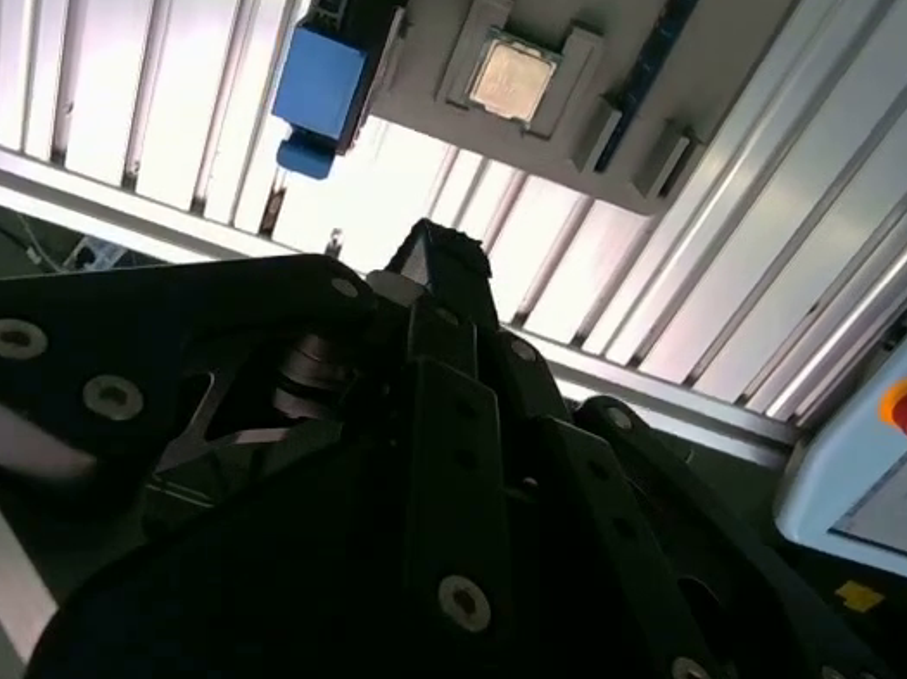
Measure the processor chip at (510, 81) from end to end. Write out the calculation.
True span ≈ 3.4 cm
Edges: (496, 115), (526, 45)
Span in pixels = √((526 - 496)² + (115 - 45)²) = 76 px
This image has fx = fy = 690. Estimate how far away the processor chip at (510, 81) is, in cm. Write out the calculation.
Distance = focal length · true span / span in pixels = 690 · 3.4 / 76 = 30.9 cm
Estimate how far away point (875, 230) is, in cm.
37.7
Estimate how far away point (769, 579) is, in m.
0.091
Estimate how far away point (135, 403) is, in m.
0.074
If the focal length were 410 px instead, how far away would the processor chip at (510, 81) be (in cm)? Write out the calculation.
Distance = focal length · true span / span in pixels = 410 · 3.4 / 76 = 18.3 cm
